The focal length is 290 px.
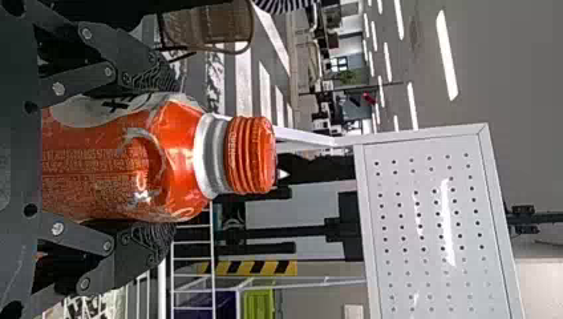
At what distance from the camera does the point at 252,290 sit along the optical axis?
5.722 ft

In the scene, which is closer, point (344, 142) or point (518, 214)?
point (344, 142)

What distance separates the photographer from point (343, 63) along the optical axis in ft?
26.550

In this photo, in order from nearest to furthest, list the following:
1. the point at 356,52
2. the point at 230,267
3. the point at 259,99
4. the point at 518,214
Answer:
the point at 518,214 → the point at 230,267 → the point at 259,99 → the point at 356,52

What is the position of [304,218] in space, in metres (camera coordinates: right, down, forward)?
(0.152, 0.398, 1.903)

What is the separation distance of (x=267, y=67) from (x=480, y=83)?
316.0cm

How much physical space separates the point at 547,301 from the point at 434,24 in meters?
3.752

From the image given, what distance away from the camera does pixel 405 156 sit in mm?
426

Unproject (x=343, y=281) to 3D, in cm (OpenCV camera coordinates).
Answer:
(38.8, 77.3, 180.4)

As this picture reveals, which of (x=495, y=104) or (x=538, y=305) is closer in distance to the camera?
(x=538, y=305)

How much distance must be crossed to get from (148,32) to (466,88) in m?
3.499

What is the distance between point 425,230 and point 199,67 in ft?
8.411

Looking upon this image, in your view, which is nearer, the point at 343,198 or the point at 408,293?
the point at 408,293

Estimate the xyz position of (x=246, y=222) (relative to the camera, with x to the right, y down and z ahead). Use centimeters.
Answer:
(-24.9, 45.2, 202.6)

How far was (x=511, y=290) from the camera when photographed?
37.7cm

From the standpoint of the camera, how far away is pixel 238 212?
7.098ft

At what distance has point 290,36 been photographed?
21.771 feet

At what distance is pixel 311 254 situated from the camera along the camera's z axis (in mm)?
1773

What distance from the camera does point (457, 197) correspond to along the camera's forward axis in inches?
15.85

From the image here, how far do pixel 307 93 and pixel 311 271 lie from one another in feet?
18.456

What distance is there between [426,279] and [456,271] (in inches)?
1.58

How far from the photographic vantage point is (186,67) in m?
2.376

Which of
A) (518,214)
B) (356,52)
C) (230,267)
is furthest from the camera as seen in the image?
(356,52)
